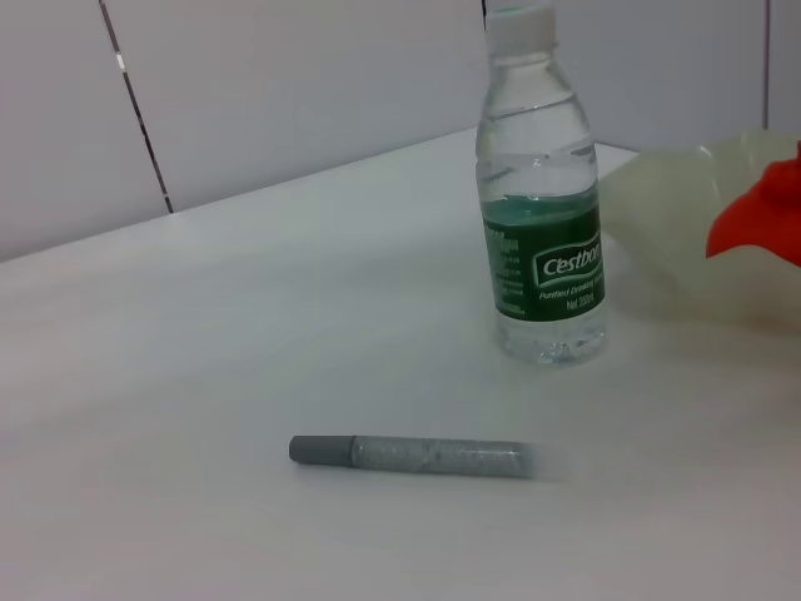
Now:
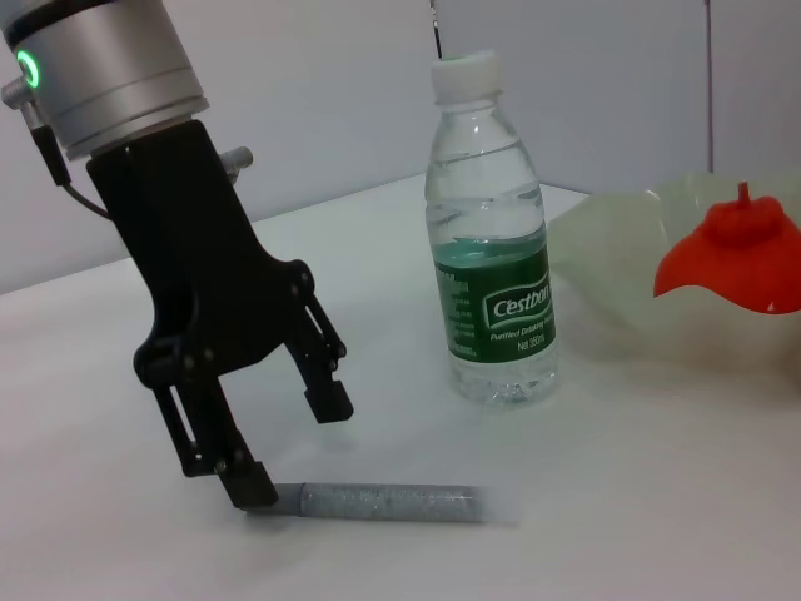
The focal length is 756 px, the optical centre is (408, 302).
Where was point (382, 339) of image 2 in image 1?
[427, 297]
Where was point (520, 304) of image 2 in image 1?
[570, 263]
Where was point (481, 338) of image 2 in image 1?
[530, 297]
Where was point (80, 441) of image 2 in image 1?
[135, 391]
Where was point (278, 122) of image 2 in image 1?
[321, 78]
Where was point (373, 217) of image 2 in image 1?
[416, 175]
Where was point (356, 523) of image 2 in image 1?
[405, 476]
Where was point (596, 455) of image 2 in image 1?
[645, 414]
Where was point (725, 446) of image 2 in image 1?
[778, 407]
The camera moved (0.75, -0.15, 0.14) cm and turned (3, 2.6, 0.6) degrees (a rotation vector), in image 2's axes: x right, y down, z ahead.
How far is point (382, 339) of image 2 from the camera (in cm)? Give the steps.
Match in image 1: (427, 297)
Lens distortion: small
With the camera's turn undone = (427, 297) rotated by (-3, -2.6, -0.6) degrees = (393, 337)
Parallax in x = 393 − 382 = 11 px
Pixels from centre = 393 − 408 = -15 px
Depth = (focal length × move right − pixels from centre × move ahead) / parallax = (756 × 0.75 − (-15) × 0.14) / 11 = (567 − (-2.1)) / 11 = 569.1 / 11 = 51.7 cm
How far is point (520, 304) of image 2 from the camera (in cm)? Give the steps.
Match in image 1: (570, 263)
Lens distortion: small
With the camera's turn undone = (570, 263) rotated by (-3, -2.6, -0.6) degrees = (534, 301)
Parallax in x = 534 − 520 = 14 px
Pixels from centre = 534 − 408 = 126 px
Depth = (focal length × move right − pixels from centre × move ahead) / parallax = (756 × 0.75 − 126 × 0.14) / 14 = (567 − 17.64) / 14 = 549.36 / 14 = 39.2 cm
